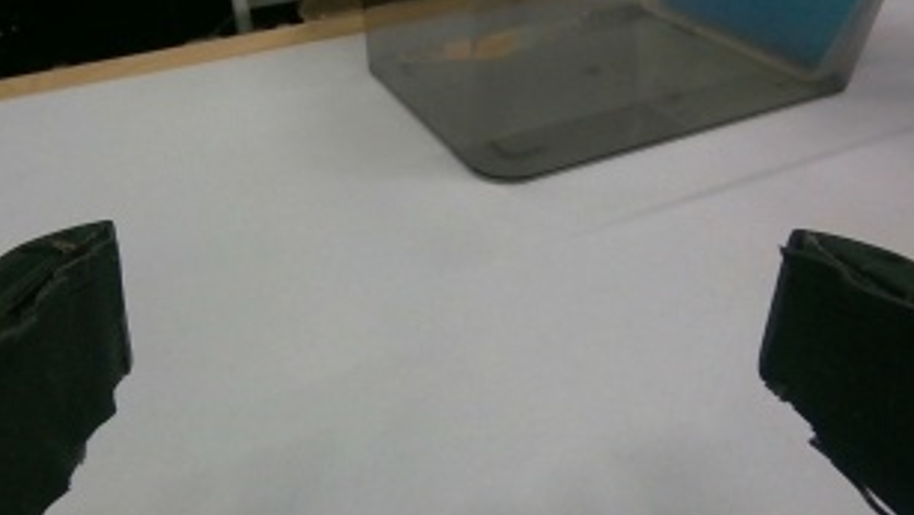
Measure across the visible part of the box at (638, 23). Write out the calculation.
Actual span: about 24.8 cm
Opposite edges: (367, 23), (870, 23)
Span in pixels = 870 - 367 = 503 px
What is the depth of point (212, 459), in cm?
18.1
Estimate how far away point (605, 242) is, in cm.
24.7
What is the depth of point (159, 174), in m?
0.308
